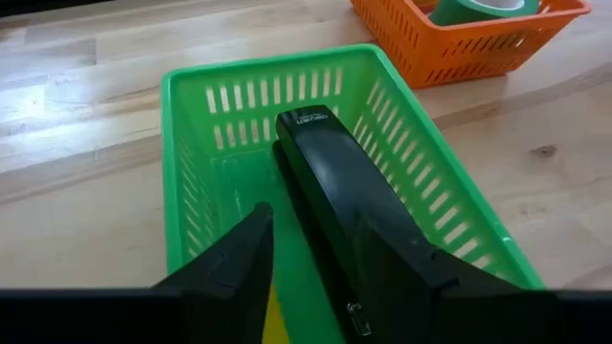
How much should the end effector move right or left, up or down, and forward or back to get to the green basket at (172, 178), in metres? Roughly is fine.
Answer: Roughly 0.05 m left, 0.00 m up and 0.03 m forward.
Does the black stapler at (337, 182) lie on the left-hand or right-hand side of the gripper?
Answer: Easy: right.
Tell me the distance between the camera and the black stapler at (337, 182). Measure in metres. Roughly is fine.
Answer: Roughly 0.14 m.
